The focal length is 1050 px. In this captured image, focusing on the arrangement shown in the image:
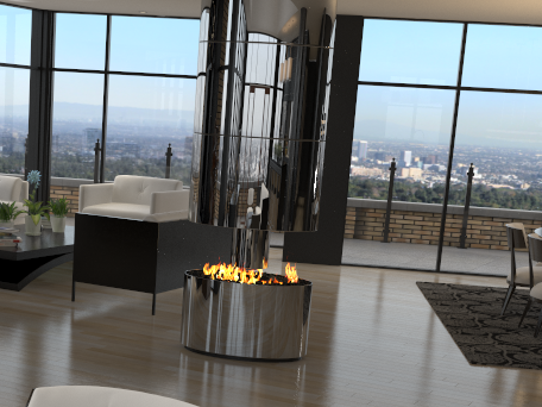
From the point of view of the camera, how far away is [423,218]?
39.6 feet

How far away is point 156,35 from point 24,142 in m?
2.10

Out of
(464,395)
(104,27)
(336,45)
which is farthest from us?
(104,27)

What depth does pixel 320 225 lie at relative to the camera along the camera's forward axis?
12.0m

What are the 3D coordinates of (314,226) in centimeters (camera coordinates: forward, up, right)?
(710, -16, 29)

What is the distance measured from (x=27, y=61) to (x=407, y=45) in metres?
4.60

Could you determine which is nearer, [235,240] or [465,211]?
[235,240]

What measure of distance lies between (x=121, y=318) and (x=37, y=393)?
184 inches

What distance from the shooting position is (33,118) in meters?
13.2

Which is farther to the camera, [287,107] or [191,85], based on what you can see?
[191,85]

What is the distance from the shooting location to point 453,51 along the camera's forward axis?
39.1ft

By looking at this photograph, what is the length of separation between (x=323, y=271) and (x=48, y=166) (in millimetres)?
4088

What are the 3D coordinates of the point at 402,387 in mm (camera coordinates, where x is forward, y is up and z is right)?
(6668, -1163, 831)

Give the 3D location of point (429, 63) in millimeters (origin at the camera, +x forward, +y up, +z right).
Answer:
(11950, 1495, 1707)

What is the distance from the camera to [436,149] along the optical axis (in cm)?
1202

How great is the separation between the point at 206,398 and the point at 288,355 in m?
1.15

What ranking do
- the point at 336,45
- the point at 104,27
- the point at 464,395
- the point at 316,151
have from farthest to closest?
the point at 104,27
the point at 336,45
the point at 316,151
the point at 464,395

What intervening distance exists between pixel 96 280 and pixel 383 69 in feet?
15.7

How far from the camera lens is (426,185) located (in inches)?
475

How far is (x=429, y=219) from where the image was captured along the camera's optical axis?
12.1 meters

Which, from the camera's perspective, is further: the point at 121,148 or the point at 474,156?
the point at 121,148

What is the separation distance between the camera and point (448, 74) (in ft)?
39.2

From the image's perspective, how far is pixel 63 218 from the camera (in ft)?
34.3
